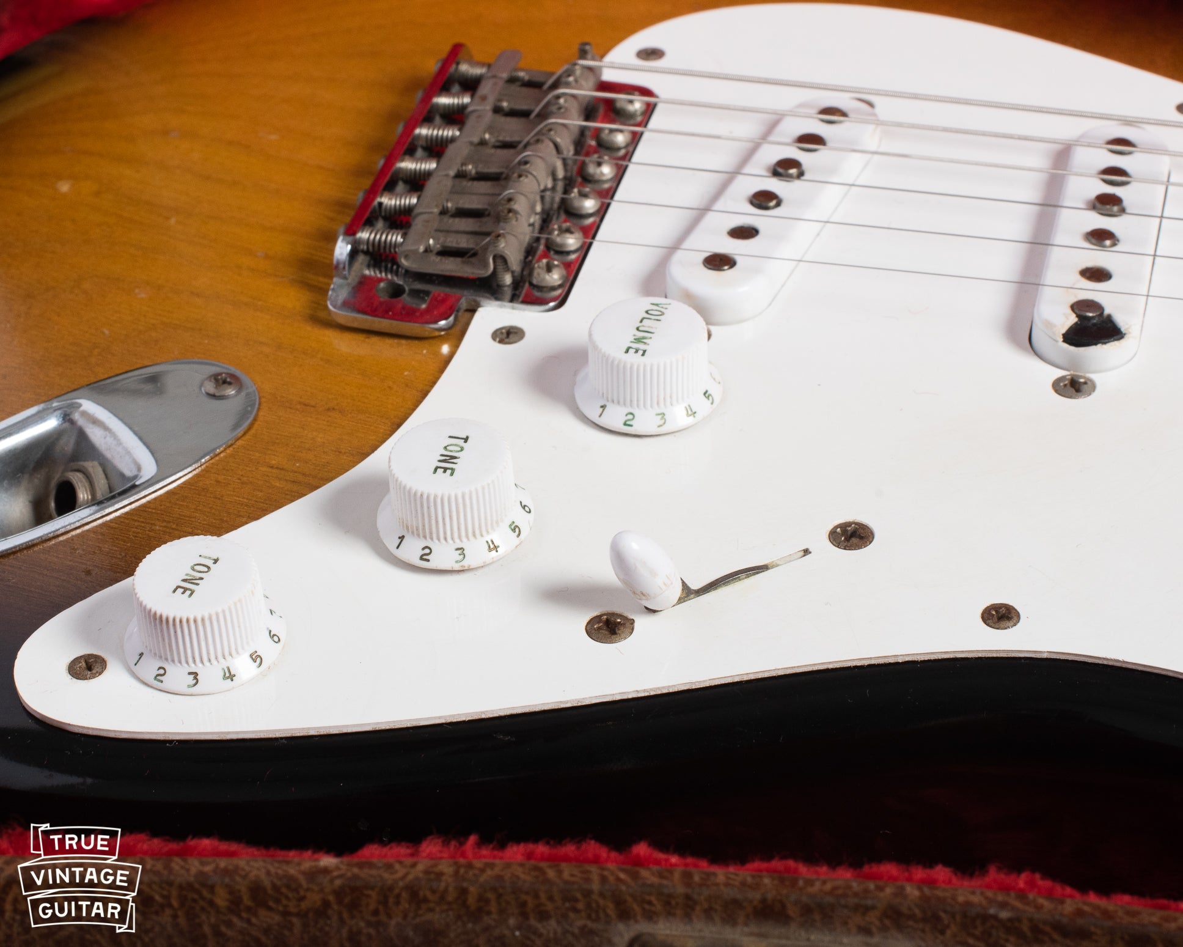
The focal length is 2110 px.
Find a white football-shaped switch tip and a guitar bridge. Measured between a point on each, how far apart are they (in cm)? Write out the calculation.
White football-shaped switch tip: pixel (645, 570), depth ≈ 30.4 cm
Guitar bridge: pixel (485, 194), depth ≈ 38.2 cm
Difference across the image ≈ 7.0 cm
Depth difference = 38.2 - 30.4 = 7.8 cm
Total distance = √(difference across the image² + depth difference²) = √(7.0² + 7.8²) = 10.5 cm
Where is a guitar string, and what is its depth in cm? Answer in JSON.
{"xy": [868, 188], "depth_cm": 39.1}
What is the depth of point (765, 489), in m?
0.332
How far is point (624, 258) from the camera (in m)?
0.379
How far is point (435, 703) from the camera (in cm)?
30.2
